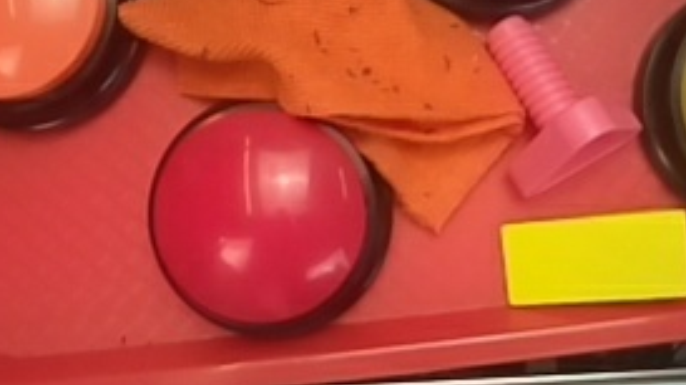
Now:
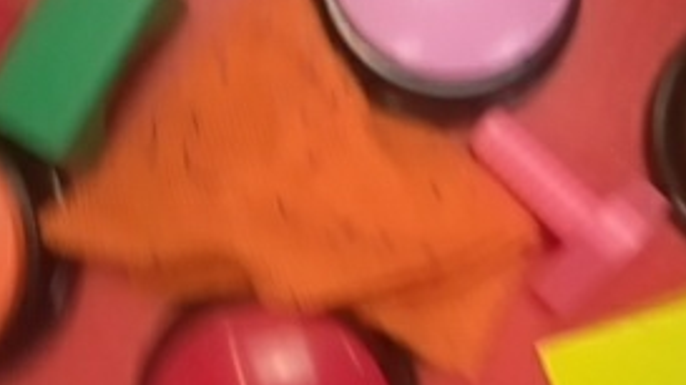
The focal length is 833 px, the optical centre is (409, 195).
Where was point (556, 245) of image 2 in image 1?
[536, 137]
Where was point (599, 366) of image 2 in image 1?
[546, 249]
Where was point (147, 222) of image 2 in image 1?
[205, 29]
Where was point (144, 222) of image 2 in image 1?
[203, 28]
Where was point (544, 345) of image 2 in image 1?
[506, 224]
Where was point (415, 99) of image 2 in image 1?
out of view
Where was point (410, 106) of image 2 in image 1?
out of view
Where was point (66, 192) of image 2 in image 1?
out of view
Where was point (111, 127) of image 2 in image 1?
out of view
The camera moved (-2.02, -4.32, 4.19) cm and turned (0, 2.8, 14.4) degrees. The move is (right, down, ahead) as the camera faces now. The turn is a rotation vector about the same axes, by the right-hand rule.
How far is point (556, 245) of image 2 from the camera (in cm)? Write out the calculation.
Match in image 1: (536, 137)
Lens distortion: small
Without the rotation = (536, 137) rotated by (0, -2.8, -14.4) degrees = (477, 113)
Parallax in y = 113 - 245 = -132 px
Pixels from centre = 113 - 195 = -82 px
Depth = (focal length × move down - pixels from centre × move ahead) / parallax = (833 × (-4.32) - (-82) × 4.19) / (-132) = (-3598.56 - (-343.58)) / (-132) = -3254.98 / (-132) = 24.7 cm
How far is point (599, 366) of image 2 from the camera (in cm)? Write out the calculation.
Match in image 1: (546, 249)
Lens distortion: small
Without the rotation = (546, 249) rotated by (0, -2.8, -14.4) degrees = (514, 218)
Parallax in y = 218 - 366 = -148 px
Pixels from centre = 218 - 195 = 23 px
Depth = (focal length × move down - pixels from centre × move ahead) / parallax = (833 × (-4.32) - 23 × 4.19) / (-148) = (-3598.56 - 96.37) / (-148) = -3694.93 / (-148) = 25.0 cm
